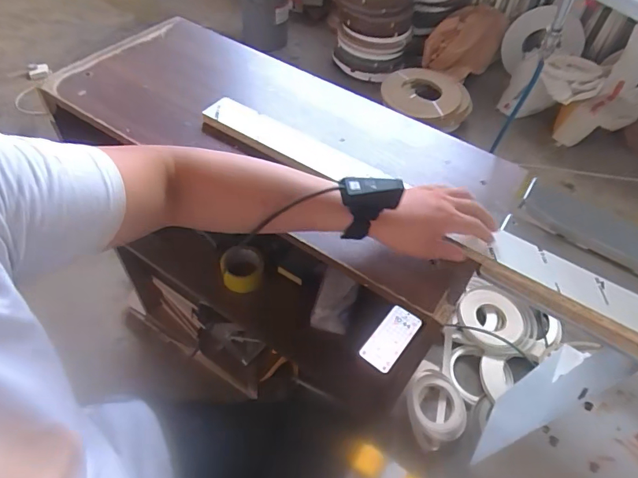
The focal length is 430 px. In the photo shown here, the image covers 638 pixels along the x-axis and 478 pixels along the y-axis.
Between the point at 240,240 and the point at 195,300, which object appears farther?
the point at 195,300

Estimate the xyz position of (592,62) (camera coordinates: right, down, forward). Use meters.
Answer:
(1.421, -0.917, 2.239)

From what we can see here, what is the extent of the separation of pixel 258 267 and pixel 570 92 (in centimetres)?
175.5

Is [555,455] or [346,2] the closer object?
[555,455]

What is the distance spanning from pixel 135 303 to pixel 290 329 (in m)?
0.688

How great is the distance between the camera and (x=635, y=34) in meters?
1.778

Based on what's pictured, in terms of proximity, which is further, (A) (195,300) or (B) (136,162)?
(A) (195,300)

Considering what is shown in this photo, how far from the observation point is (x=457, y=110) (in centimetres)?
201.6

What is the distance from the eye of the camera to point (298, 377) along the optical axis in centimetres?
127.8

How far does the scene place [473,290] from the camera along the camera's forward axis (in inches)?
60.80

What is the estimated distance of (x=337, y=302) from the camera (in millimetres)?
960

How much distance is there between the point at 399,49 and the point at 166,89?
5.586ft

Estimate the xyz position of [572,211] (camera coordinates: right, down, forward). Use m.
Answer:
(0.385, -0.042, 0.655)

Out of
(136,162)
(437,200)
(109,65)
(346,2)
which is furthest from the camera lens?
(346,2)

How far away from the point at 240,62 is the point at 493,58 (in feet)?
6.301

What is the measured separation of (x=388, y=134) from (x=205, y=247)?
22.64 inches

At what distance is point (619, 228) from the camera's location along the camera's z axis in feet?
2.082

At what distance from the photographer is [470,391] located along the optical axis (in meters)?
1.392

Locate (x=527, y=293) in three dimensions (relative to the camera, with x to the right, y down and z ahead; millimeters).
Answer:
(280, 73, 579)

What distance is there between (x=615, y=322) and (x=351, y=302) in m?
0.511

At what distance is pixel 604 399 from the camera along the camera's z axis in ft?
2.044

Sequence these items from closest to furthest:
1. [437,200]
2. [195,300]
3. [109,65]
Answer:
[437,200]
[109,65]
[195,300]

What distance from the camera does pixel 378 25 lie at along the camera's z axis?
2.122 meters
